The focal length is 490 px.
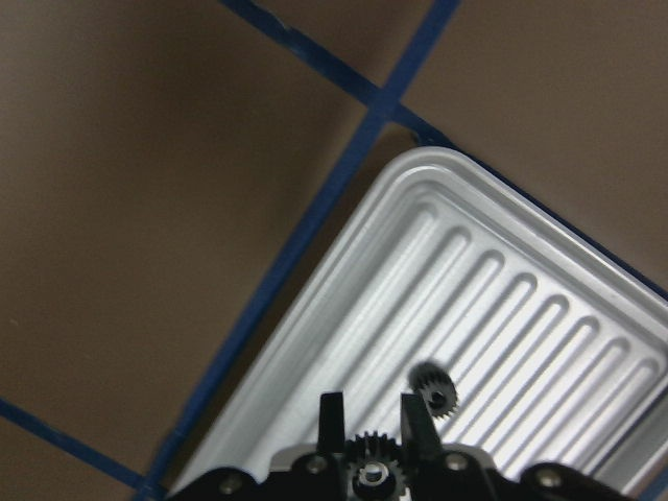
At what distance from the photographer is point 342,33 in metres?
0.21

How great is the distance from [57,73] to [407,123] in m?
0.16

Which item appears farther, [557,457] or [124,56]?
[557,457]

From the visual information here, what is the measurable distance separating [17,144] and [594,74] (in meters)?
0.27

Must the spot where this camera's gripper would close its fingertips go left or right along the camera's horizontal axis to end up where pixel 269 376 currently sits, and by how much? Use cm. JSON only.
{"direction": "left", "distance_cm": 4.6}

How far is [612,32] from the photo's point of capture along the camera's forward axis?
0.21m

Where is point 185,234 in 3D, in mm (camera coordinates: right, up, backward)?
(-73, 8, -235)

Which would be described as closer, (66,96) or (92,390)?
(66,96)

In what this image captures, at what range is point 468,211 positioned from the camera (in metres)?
0.23

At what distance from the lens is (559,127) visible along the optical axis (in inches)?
8.72

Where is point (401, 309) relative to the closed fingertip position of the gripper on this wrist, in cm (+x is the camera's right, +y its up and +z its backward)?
(2.0, 2.9, -7.8)

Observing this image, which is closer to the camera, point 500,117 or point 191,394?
point 500,117

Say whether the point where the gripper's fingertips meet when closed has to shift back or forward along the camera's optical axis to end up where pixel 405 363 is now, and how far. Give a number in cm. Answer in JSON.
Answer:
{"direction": "forward", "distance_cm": 8.5}

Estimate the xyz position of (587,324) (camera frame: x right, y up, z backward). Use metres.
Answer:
(0.124, -0.036, -0.239)

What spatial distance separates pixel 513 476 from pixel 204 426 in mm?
167

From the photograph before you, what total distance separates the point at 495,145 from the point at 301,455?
16.4 cm

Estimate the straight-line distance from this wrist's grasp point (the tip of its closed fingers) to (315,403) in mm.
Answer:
95

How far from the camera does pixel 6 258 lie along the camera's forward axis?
23.9 centimetres

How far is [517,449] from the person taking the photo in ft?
0.84

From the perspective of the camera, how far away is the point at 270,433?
255mm

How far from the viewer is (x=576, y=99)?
21.9 centimetres

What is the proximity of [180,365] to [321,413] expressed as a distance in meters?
0.13

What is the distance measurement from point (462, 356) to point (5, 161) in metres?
0.24

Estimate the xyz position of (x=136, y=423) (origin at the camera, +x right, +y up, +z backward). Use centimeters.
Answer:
(-10.7, -9.3, -26.0)

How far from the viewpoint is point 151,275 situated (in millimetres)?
240
